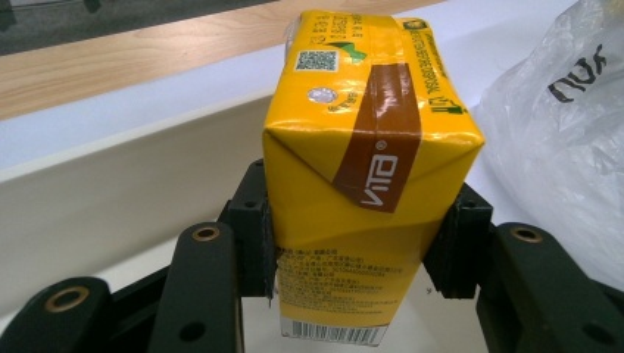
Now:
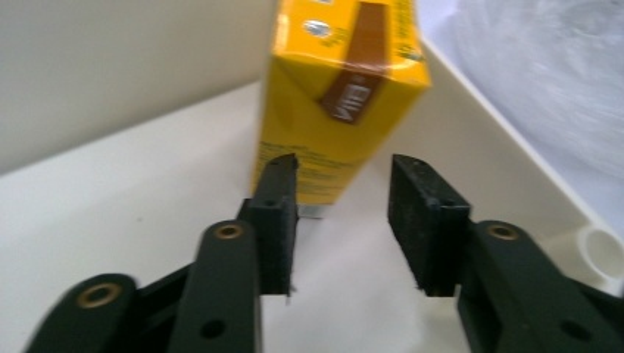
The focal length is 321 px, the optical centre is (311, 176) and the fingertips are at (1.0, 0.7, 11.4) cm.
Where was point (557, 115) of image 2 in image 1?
[587, 241]
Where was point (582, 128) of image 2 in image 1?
[613, 258]
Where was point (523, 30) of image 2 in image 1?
[552, 155]
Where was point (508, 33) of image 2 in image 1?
[536, 154]
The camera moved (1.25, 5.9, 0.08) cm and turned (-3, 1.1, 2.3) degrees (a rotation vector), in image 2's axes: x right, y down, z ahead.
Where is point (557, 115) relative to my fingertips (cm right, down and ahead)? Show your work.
In image 1: (587, 241)
Lens distortion: small
Corrected for the turn = (587, 241) rotated by (3, -1.1, -2.3) degrees = (576, 212)
Disparity in y = 212 − 115 = 97 px
Pixels from centre = 212 − 176 = 36 px
Depth = (focal length × move down − pixels from centre × move ahead) / disparity = (321 × 5.9 − 36 × 0.08) / 97 = (1893.9 − 2.88) / 97 = 1891.02 / 97 = 19.5 cm
Right of the camera ≈ 15.1 cm
Down from the camera ≈ -3.8 cm
Offset = (right, down, depth) − fingertips = (15.1, -3.8, 19.5) − (1.0, 0.7, 11.4) = (14.1, -4.5, 8.1) cm
Between the fingers? no
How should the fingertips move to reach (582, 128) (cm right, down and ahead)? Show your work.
In image 1: (613, 258)
Lens distortion: small
Corrected for the turn = (613, 258) rotated by (3, -1.1, -2.3) degrees = (601, 227)
Disparity in y = 227 − 128 = 99 px
Pixels from centre = 227 − 176 = 51 px
Depth = (focal length × move down − pixels from centre × move ahead) / disparity = (321 × 5.9 − 51 × 0.08) / 99 = (1893.9 − 4.08) / 99 = 1889.82 / 99 = 19.1 cm
Right of the camera ≈ 16.3 cm
Down from the camera ≈ -2.9 cm
Offset = (right, down, depth) − fingertips = (16.3, -2.9, 19.1) − (1.0, 0.7, 11.4) = (15.3, -3.6, 7.7) cm
Between the fingers? no
